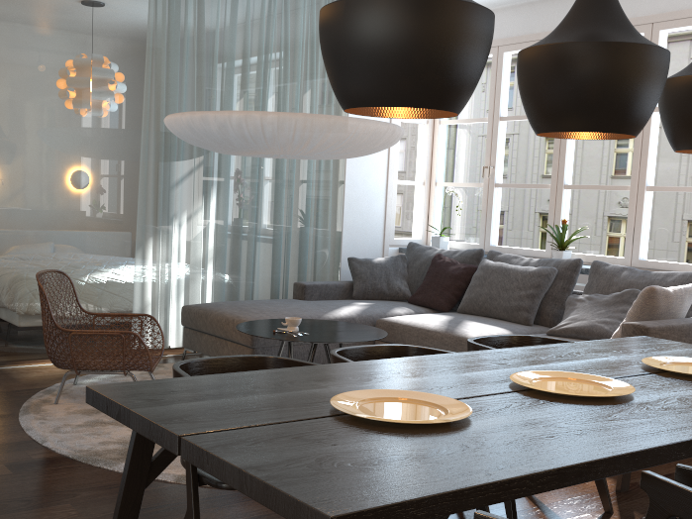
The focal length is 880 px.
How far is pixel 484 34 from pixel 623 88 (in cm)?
55

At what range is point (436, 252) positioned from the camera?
689 cm

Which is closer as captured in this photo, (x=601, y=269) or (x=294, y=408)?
(x=294, y=408)

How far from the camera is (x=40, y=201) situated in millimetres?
5687

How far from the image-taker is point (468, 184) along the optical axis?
7439mm

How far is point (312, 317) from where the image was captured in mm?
5753

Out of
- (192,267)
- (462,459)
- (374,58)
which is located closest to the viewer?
(462,459)

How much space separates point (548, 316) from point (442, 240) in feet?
5.62

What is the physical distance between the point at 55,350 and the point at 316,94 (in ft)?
10.5

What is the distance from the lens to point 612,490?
3813 mm

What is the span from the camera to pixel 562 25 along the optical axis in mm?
2486

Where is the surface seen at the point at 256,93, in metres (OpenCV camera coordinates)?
(-0.67, -1.24, 6.63)

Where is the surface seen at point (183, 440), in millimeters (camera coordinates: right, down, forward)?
(-347, 386, 1841)

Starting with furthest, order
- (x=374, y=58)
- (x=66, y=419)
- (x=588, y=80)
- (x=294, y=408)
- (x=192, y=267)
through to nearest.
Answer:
(x=192, y=267), (x=66, y=419), (x=588, y=80), (x=294, y=408), (x=374, y=58)

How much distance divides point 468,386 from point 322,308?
358cm

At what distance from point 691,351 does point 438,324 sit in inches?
92.8

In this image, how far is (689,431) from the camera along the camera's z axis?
85.0 inches

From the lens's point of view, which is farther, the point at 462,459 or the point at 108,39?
the point at 108,39

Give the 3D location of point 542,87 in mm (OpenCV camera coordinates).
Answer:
(530, -464, 2431)

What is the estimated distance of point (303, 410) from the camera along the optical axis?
7.04 ft

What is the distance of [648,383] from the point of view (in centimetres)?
274

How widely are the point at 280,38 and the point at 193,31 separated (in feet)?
2.44

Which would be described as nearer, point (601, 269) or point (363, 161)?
point (601, 269)
